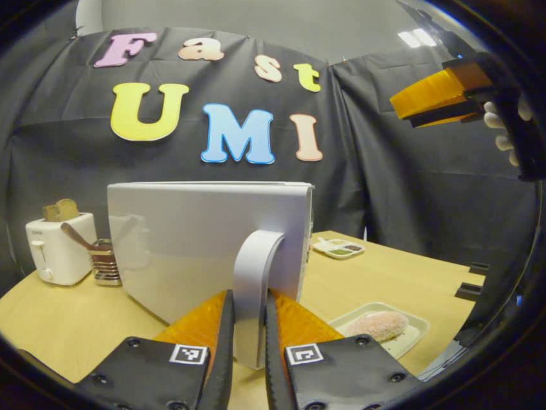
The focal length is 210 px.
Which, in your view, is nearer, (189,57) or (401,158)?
(189,57)

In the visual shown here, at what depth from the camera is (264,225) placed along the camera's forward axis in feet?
0.473

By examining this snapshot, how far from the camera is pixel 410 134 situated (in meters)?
0.968

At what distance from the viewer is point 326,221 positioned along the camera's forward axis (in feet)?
3.898

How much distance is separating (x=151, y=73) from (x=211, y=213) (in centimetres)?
100.1

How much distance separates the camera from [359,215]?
1276 millimetres

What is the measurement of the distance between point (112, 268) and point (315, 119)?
52.13 inches

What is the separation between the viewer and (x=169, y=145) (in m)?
0.742

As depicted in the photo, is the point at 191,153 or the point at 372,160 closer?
the point at 191,153

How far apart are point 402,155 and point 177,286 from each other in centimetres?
130.0

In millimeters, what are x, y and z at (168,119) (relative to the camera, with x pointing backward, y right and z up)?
(-722, -440, 418)

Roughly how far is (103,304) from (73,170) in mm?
627

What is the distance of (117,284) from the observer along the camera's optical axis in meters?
0.355

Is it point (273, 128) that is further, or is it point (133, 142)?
point (273, 128)

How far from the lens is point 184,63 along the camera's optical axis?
72.9 cm

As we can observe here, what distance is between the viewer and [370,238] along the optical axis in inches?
47.69

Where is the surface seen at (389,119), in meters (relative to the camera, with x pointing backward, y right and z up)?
(-1.046, 0.770, 0.598)

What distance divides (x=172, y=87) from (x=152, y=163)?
42.7cm

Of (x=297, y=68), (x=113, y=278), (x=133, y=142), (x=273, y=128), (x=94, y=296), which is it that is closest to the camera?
(x=94, y=296)

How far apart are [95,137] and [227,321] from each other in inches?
35.11

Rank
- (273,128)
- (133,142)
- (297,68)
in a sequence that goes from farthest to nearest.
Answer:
(297,68)
(273,128)
(133,142)

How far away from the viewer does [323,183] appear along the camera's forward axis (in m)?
1.186

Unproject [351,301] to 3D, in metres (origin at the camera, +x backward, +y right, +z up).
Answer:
(-0.386, 0.182, -0.243)
